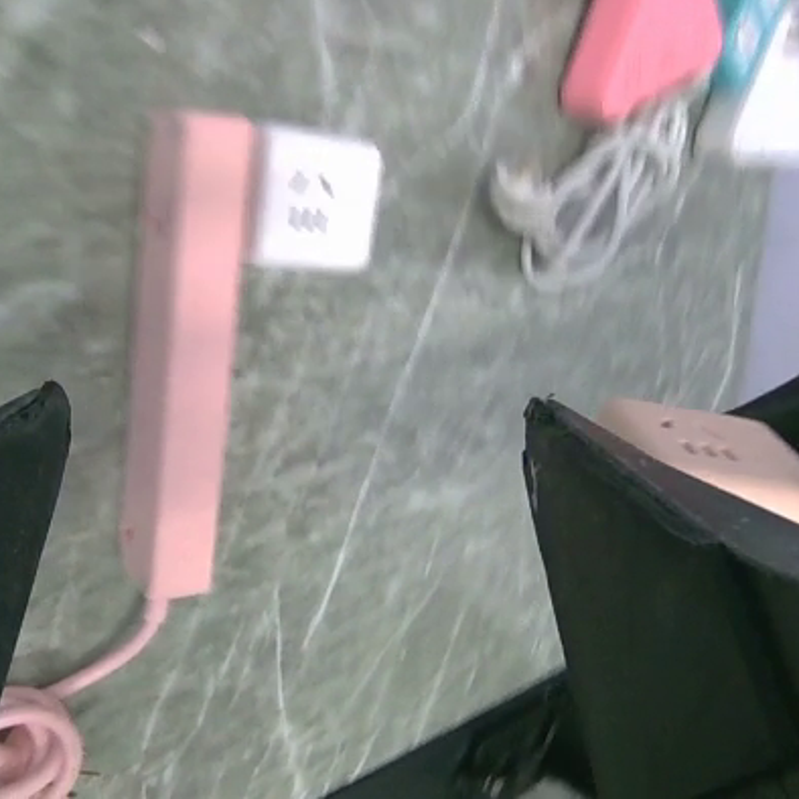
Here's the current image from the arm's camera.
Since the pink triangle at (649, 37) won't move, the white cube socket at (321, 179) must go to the right in the image to meet it.
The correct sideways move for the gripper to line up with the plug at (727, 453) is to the right.
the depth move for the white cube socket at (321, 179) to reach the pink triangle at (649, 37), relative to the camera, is farther
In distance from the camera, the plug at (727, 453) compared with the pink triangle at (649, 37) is closer.
